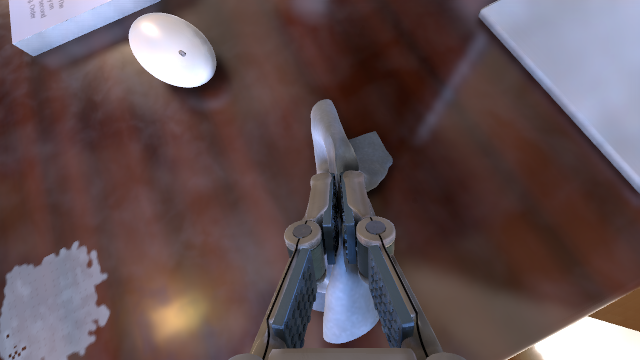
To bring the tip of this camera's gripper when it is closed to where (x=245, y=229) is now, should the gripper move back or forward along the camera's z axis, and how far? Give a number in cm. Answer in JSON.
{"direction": "forward", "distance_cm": 6.8}

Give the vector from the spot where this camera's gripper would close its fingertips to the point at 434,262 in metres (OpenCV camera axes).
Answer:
(0.071, 0.046, 0.047)

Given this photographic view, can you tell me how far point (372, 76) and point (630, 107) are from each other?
188 millimetres

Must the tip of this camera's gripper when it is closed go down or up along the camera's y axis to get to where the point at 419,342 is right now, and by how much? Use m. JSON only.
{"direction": "down", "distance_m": 0.031}

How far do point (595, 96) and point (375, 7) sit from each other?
0.19 m

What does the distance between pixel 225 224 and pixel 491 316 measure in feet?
0.66

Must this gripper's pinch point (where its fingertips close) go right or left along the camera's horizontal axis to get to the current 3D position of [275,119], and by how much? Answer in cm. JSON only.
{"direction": "left", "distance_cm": 4.9}

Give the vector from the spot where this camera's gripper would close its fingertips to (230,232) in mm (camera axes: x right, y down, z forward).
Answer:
(-81, 29, 69)

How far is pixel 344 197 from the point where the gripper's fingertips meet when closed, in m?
0.02

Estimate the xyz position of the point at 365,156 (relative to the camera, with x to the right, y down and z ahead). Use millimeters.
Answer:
(36, -18, 201)

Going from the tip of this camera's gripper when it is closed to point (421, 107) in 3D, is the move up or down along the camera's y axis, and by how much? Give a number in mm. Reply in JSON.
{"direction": "up", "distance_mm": 73}

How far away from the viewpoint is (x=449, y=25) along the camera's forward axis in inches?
9.04

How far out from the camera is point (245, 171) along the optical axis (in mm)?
216

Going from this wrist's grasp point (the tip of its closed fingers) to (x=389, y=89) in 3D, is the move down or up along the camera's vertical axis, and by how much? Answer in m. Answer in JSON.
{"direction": "up", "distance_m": 0.091}

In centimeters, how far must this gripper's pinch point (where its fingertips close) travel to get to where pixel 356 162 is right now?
3.2

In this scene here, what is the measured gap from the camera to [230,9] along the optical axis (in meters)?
0.26

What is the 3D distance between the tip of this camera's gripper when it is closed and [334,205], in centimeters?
0.8

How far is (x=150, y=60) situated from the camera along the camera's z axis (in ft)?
0.73

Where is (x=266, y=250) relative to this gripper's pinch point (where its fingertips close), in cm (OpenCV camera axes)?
(-5.1, 4.1, 6.2)

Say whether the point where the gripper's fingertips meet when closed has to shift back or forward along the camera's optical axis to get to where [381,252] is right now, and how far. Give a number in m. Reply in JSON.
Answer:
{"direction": "back", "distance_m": 0.044}
